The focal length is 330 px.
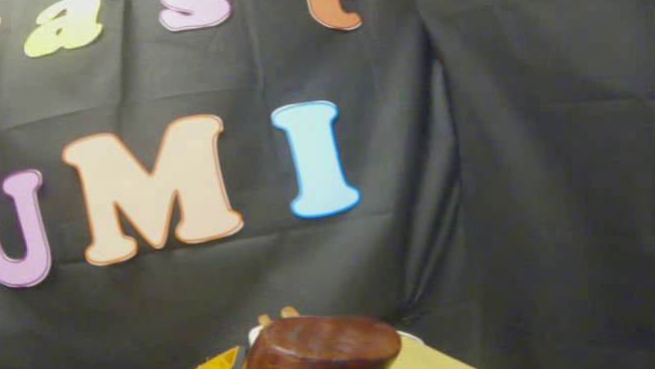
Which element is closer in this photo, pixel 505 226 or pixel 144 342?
pixel 144 342

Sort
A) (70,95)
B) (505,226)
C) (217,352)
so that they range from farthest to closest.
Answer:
(505,226) > (217,352) > (70,95)

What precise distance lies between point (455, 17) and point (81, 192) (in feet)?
3.969

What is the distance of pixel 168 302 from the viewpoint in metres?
0.599

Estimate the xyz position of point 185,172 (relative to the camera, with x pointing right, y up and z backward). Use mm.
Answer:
(-302, 34, -642)

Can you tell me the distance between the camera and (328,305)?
70.4 cm

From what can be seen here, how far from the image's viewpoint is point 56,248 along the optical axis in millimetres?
497

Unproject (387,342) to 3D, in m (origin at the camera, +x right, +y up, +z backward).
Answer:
(0.015, -0.039, -0.063)

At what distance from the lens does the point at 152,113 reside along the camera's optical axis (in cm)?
62.1

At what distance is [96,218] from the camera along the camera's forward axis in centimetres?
54.2

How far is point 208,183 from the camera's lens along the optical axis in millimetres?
661

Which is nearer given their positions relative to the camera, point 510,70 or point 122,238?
point 122,238

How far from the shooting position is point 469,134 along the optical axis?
902 millimetres

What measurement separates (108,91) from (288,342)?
0.752m

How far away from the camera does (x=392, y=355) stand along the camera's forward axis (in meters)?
0.059

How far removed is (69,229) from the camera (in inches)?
20.28

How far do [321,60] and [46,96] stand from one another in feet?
2.323

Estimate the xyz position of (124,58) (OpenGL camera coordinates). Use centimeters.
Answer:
(-45.1, 35.9, -59.3)

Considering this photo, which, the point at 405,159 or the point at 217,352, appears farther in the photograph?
the point at 405,159

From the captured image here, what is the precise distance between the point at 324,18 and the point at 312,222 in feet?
2.248

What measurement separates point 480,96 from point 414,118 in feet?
0.799

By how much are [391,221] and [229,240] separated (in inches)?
15.41

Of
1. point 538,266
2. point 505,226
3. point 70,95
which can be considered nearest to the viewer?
point 70,95
